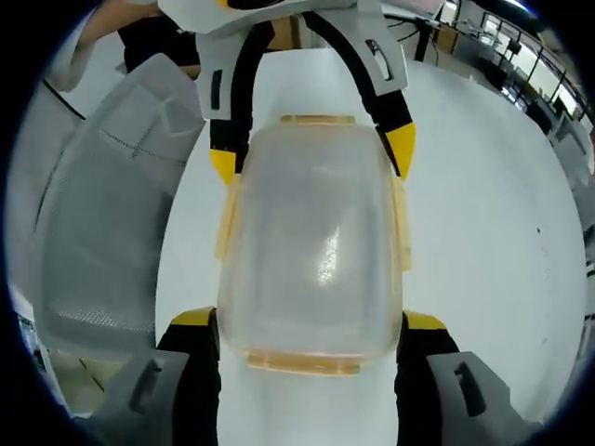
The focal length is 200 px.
Quick one: depth of pixel (159, 328) in centimetres? A rough figure will do.
The camera is 16 cm from pixel (159, 328).
What distance separates pixel (466, 254) from the camera in centimetres? A rough figure will do.
Pixel (466, 254) sits about 16 cm away.
how far away is pixel (445, 137) from the camera in this shot
[centimetres] A rough figure will do.
Maybe 22 cm.
What's the distance from my viewpoint to pixel (196, 212) in centimetres? A rough figure will do.
Its depth is about 20 cm.
Say the depth of pixel (330, 141). [centimetres] A rough figure will do.
It's 17 cm away.
distance camera pixel (181, 219)
[centimetres] A rough figure will do.
Roughly 20 cm from the viewpoint.
